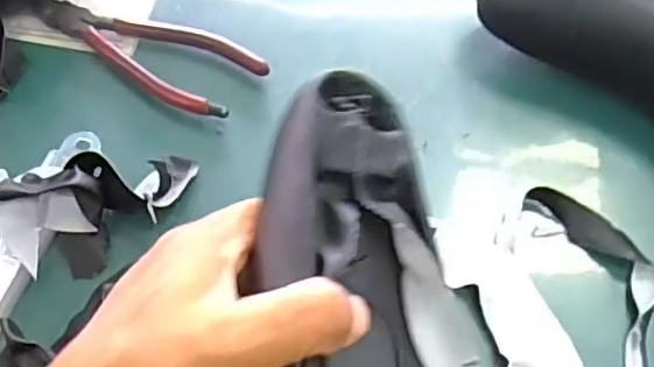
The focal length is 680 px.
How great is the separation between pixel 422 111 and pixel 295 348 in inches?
9.14

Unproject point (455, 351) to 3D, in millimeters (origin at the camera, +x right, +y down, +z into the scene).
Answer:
(41, 56, 237)

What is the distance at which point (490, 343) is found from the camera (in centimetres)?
33.3

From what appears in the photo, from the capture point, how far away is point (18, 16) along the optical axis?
41.7 centimetres

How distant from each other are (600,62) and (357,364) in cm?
24.6

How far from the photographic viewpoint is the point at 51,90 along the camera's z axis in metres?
0.396

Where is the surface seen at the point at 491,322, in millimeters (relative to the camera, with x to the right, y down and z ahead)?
(75, 66, 338)

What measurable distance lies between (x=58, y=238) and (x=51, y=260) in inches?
0.49

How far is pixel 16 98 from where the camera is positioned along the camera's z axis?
39.2 centimetres

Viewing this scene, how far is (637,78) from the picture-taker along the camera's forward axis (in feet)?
1.283

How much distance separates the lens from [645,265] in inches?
14.03

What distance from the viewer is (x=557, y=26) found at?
0.397m

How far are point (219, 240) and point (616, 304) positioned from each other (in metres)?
0.214

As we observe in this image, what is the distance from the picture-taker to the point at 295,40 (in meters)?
0.420

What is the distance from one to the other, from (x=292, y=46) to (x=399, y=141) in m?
0.177

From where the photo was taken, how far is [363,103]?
259 millimetres

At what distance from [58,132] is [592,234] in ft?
0.962

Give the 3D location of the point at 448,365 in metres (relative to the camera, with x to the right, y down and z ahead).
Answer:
(0.039, 0.061, 0.237)
